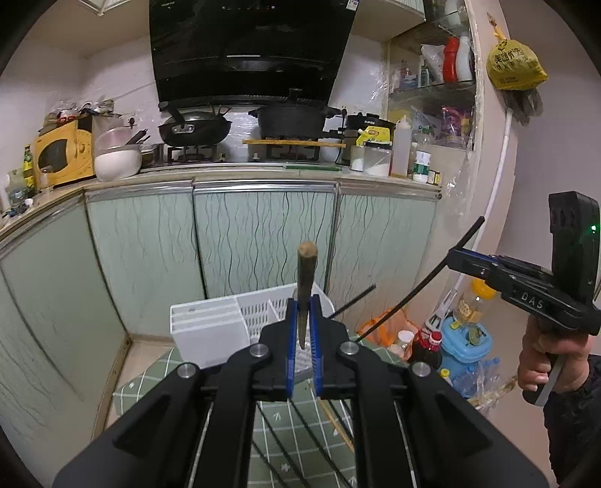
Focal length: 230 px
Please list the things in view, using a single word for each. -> Gripper, hand, rack, sticks, cabinets, pans, stove, microwave, bowls, bottles, bag, shelves
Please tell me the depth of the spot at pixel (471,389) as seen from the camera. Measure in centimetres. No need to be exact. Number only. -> 60
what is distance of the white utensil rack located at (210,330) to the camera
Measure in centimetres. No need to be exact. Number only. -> 28
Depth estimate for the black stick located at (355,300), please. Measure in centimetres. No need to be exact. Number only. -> 32
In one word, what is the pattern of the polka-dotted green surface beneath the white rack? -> Checked
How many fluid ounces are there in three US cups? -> Three US cups contain 24 US fluid ounces.
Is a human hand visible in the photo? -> Yes, on the right.
